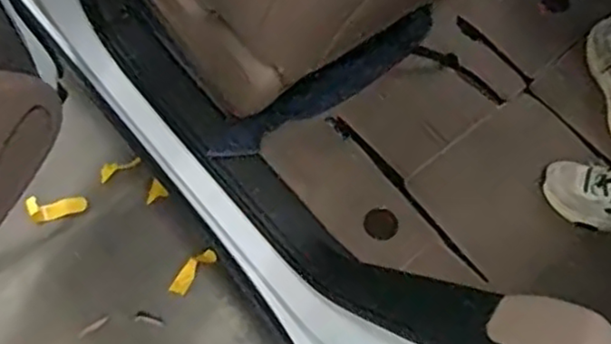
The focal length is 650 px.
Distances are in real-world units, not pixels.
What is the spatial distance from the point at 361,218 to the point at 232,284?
1.350 ft

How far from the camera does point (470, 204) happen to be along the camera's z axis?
1243mm

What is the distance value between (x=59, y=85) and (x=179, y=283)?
0.497 metres

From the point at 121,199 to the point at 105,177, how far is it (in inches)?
2.39

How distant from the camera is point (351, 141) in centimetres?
123.3

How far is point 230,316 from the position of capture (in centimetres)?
143.5

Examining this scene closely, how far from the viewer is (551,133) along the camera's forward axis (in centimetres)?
119.5

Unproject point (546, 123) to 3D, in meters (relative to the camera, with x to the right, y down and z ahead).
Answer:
(0.443, -0.089, 1.206)

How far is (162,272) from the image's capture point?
57.89 inches

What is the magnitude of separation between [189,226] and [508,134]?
0.724 metres

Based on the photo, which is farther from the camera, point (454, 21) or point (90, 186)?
point (90, 186)

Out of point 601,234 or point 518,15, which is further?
point 518,15

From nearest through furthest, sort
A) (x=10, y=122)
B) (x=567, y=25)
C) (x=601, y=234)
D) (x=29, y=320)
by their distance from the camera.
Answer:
(x=10, y=122)
(x=601, y=234)
(x=567, y=25)
(x=29, y=320)

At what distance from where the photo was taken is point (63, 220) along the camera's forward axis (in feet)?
4.877

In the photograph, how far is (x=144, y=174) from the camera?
1507mm

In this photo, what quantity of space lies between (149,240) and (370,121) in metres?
0.586

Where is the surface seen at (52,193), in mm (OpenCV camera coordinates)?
(-570, 48, 1474)

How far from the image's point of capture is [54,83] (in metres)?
1.307

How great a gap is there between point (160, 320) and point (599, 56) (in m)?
1.055

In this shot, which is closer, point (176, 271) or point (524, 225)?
point (524, 225)

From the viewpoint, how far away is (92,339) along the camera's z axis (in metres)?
1.418

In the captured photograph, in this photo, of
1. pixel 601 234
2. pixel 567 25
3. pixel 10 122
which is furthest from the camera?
pixel 567 25

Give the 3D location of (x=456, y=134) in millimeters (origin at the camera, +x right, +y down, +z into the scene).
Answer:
(291, -73, 1263)
